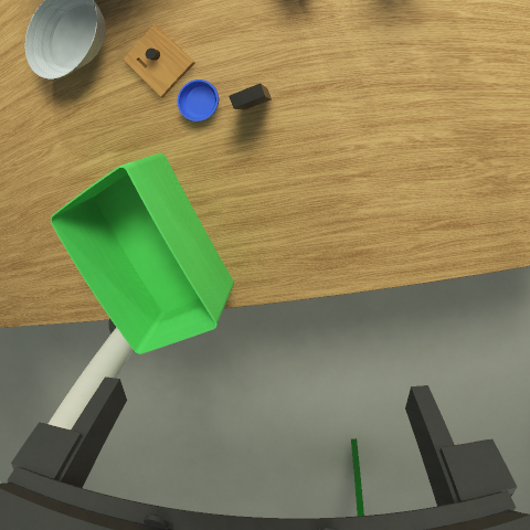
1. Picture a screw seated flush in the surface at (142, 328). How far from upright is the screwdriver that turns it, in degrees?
approx. 90 degrees
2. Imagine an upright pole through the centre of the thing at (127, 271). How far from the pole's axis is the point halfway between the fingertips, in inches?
approx. 9 in
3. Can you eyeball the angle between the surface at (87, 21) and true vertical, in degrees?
approx. 90 degrees
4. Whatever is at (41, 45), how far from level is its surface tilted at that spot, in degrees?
approx. 70 degrees
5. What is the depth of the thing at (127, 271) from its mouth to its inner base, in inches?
approx. 5 in
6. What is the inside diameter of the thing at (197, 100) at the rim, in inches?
approx. 2 in
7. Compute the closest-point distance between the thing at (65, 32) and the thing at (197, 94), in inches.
approx. 6 in
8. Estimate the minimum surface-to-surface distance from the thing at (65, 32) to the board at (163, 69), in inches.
approx. 2 in
